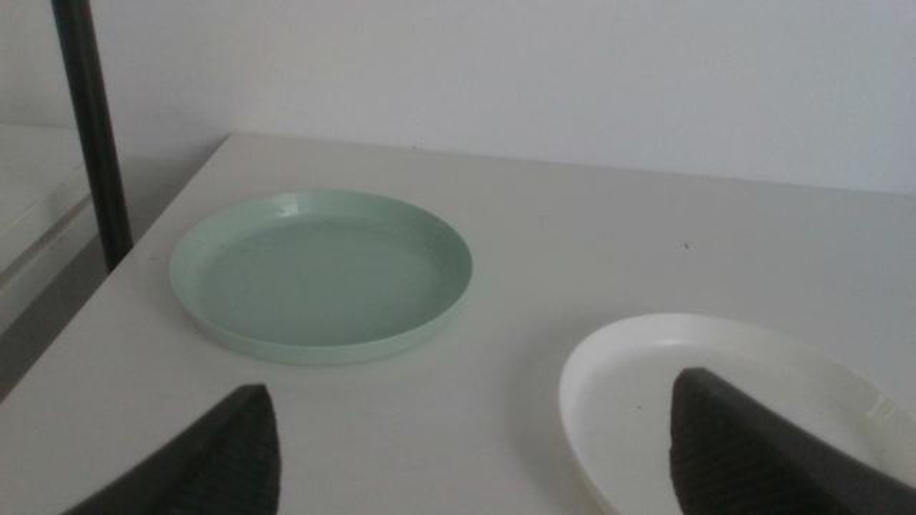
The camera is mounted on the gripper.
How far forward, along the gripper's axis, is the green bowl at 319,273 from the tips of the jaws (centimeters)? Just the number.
30.1
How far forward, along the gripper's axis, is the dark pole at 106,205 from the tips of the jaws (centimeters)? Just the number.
30.7
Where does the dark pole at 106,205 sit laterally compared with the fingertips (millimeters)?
230 left
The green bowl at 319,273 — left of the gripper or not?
yes
